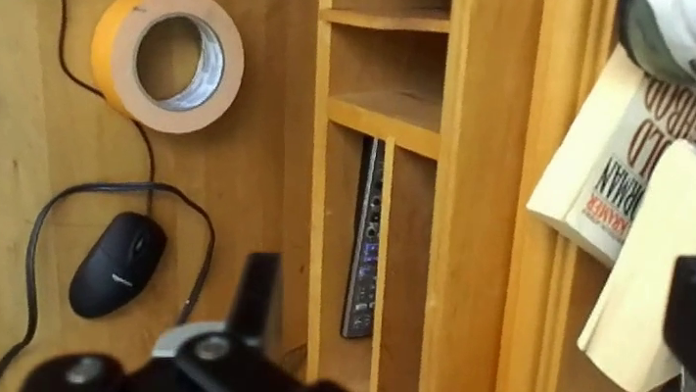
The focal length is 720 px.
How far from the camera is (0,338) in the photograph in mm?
619

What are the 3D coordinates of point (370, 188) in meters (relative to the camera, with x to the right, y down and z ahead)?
(0.018, -0.006, 0.574)

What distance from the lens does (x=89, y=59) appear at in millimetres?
598

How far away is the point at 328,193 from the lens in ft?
1.898

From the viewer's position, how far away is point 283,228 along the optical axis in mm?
763

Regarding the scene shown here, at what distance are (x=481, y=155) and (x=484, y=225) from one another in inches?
1.49

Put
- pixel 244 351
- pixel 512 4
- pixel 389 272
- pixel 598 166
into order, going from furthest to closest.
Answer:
pixel 389 272 → pixel 512 4 → pixel 598 166 → pixel 244 351

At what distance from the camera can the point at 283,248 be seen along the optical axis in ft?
2.528

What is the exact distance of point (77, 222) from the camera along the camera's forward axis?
631 millimetres

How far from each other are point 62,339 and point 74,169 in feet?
0.526

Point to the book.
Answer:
(659, 270)

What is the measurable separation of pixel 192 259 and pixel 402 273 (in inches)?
10.43

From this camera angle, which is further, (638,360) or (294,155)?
(294,155)

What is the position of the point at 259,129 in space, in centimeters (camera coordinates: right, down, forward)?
(-8.8, -6.6, 71.3)

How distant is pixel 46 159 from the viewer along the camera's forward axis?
0.600 metres

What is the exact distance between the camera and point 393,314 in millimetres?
531

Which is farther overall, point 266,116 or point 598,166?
point 266,116

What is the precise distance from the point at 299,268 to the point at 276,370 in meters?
0.682
